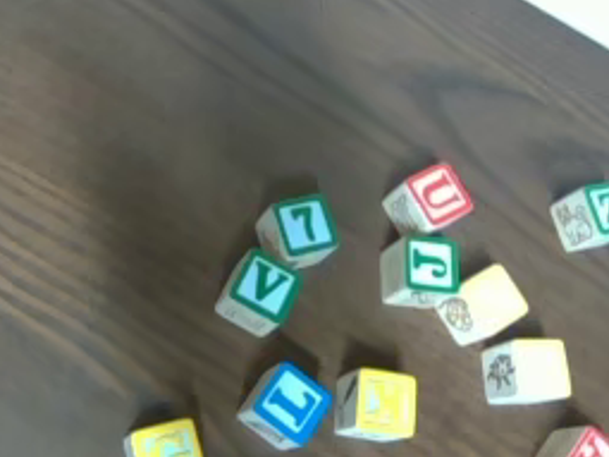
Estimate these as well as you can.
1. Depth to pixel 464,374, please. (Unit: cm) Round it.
44
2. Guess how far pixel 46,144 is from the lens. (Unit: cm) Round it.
40
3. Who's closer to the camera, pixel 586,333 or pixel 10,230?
pixel 10,230
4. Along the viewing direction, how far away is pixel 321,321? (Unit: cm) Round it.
42
